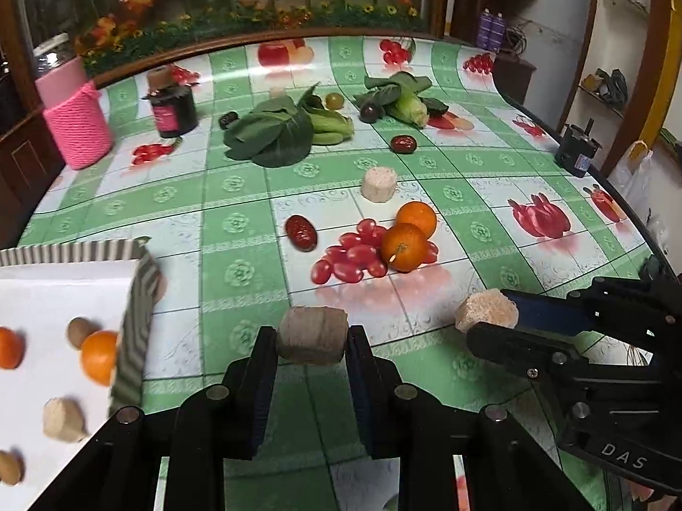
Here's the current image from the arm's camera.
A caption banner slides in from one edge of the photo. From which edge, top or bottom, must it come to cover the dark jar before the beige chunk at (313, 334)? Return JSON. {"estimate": "top"}
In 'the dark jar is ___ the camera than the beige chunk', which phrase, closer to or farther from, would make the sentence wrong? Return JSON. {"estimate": "closer to"}
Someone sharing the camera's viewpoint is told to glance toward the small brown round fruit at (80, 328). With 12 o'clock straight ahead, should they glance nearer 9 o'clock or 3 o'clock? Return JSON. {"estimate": "9 o'clock"}
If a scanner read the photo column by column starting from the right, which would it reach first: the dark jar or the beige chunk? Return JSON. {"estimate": "the beige chunk"}
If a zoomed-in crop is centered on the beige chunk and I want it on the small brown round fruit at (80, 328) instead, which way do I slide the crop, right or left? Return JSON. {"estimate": "left"}
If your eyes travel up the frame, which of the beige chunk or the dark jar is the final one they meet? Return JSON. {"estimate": "the dark jar"}
